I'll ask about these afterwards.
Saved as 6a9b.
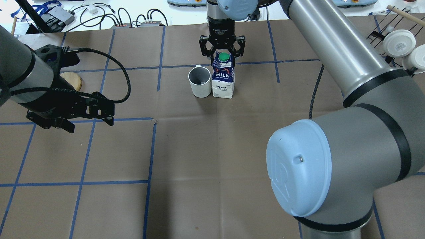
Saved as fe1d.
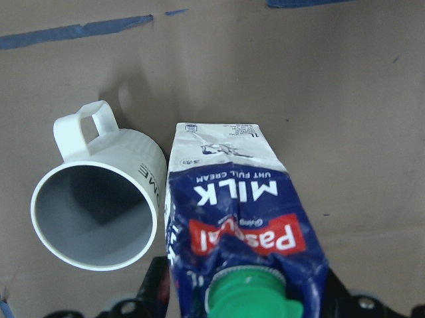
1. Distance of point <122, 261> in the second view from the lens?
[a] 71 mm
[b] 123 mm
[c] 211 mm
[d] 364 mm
c
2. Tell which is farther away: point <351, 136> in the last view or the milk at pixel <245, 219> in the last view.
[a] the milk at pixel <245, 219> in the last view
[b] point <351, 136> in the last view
b
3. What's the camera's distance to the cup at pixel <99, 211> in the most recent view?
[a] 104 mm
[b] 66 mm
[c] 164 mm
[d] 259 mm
d
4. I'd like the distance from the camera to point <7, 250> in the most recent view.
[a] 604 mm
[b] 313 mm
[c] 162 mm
b
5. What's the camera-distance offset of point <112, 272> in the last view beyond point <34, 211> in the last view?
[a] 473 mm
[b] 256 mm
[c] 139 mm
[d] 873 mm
c
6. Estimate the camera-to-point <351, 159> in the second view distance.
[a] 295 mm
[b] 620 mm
a
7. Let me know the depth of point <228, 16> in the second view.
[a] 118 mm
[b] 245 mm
b
